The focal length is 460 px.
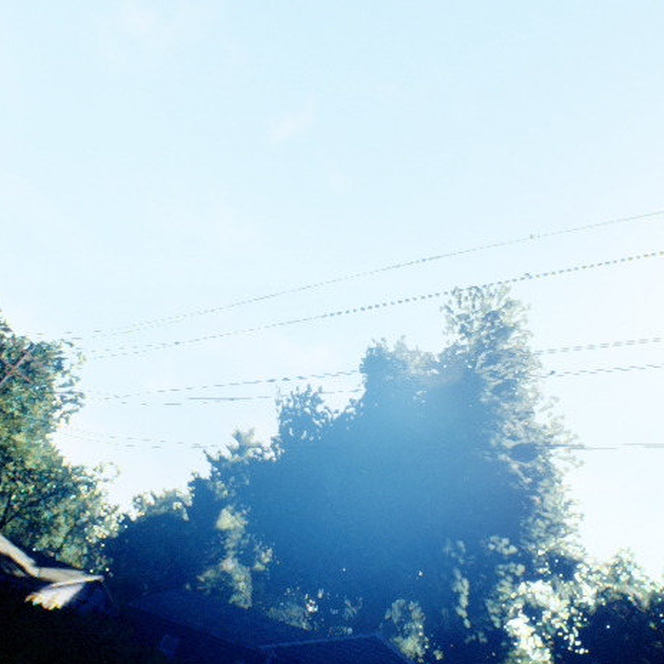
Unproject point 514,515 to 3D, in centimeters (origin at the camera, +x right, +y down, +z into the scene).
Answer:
(1427, 1454, 3396)

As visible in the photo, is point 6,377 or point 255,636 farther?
point 255,636

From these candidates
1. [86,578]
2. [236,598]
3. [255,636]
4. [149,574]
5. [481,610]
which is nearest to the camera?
[255,636]

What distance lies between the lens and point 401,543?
2442cm

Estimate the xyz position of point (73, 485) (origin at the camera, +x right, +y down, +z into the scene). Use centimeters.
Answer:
(-3293, 2014, 5802)

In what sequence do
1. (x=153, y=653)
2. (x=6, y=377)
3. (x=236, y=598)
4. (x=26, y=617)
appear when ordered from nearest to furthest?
1. (x=153, y=653)
2. (x=26, y=617)
3. (x=6, y=377)
4. (x=236, y=598)

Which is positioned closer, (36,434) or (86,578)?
(86,578)

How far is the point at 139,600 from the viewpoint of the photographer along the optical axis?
28372 millimetres

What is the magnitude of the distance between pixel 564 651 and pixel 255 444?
127 feet

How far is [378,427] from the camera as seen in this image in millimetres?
29634

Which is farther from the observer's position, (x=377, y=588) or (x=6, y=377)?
(x=377, y=588)

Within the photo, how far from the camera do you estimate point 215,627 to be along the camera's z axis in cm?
2676

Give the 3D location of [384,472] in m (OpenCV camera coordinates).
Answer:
(3.42, 9.30, 28.67)

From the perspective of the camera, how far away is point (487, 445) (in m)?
28.5

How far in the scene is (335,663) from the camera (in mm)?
21268

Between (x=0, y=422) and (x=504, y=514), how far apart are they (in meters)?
47.4

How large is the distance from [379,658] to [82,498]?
2046 inches

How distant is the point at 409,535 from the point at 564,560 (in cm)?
2535

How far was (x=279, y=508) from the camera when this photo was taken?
114 ft

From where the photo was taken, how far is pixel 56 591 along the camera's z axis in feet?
105

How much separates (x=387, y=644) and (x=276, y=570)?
21633mm

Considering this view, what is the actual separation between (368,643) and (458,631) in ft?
38.0

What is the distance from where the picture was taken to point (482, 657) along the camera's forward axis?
3180cm
